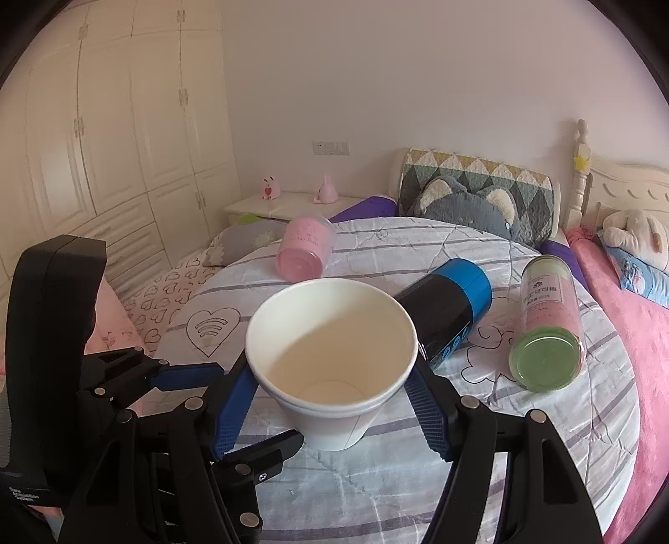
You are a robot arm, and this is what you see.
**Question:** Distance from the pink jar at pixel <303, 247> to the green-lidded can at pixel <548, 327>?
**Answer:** 23.9 centimeters

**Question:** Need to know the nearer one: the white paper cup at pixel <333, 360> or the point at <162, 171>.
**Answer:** the white paper cup at pixel <333, 360>

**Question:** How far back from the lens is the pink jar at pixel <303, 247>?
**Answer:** 27.3 centimeters

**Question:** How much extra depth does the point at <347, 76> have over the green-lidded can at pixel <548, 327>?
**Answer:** 89.6 centimeters

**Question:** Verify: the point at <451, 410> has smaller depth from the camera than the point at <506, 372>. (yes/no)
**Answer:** yes

